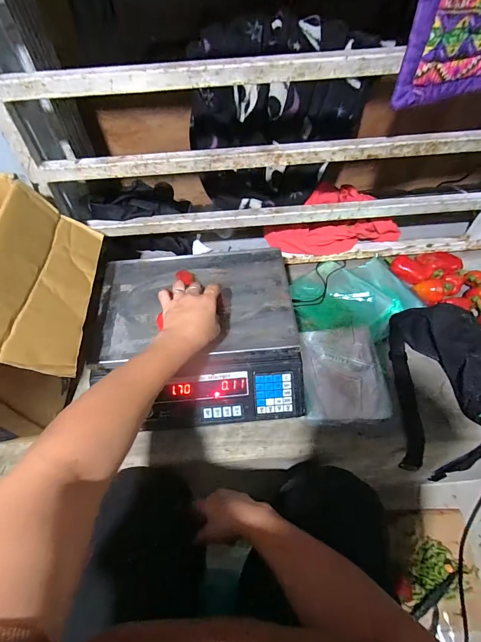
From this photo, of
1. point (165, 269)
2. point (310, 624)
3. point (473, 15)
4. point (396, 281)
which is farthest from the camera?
point (396, 281)

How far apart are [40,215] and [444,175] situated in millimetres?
864

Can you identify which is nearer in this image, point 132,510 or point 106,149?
point 132,510

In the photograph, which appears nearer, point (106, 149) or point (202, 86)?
point (202, 86)

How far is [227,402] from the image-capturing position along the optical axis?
1.746 feet

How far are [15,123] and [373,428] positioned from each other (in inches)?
28.31

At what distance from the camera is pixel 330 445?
0.534 meters

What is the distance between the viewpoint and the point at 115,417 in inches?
11.93

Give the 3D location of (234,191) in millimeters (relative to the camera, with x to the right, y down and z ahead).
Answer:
(-13, -262, 687)

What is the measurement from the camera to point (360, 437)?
54.2 centimetres

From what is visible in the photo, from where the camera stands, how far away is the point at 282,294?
0.570 metres

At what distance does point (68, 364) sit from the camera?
437mm

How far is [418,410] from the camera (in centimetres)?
55.5

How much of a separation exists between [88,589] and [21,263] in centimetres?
41.2

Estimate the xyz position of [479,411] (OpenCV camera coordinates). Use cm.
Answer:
(37.1, 14.2, 52.3)

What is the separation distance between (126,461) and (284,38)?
0.754m

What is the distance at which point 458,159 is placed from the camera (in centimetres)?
77.3

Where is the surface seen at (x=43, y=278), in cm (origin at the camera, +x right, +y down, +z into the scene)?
(-27.9, -6.0, 47.1)

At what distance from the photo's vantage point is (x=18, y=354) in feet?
1.290

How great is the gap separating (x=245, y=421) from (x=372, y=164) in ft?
2.372

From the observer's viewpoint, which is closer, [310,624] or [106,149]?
[310,624]

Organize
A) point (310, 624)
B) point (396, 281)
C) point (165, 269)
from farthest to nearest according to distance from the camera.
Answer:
point (396, 281) > point (165, 269) > point (310, 624)

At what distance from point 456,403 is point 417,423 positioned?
0.079 metres
